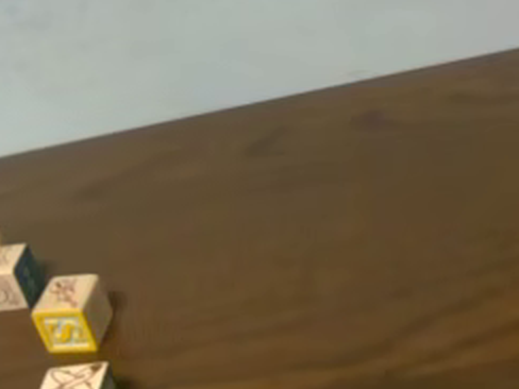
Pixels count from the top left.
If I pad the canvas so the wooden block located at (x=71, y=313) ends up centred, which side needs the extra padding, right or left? Left
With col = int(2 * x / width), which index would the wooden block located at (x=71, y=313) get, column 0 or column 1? Column 0
